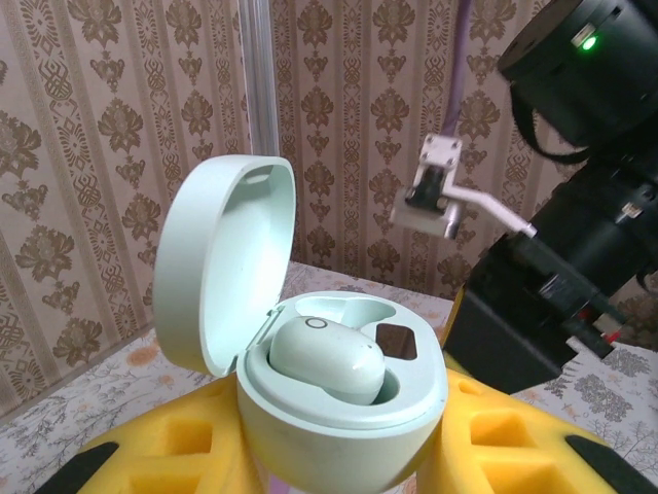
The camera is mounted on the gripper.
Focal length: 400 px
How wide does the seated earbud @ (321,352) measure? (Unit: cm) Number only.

1.3

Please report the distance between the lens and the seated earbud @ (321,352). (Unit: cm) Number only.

7.3

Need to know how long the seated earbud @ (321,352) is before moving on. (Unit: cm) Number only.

2.2

